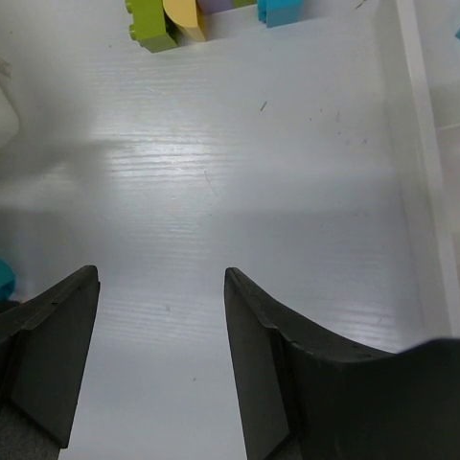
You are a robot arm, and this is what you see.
Would the lime-green brick at (151, 23) get closer to the centre if the camera's view shifted left?

yes

To slide the lime-green brick at (151, 23) toward the centre of the photo, which side of it should you push on, left or right?

left

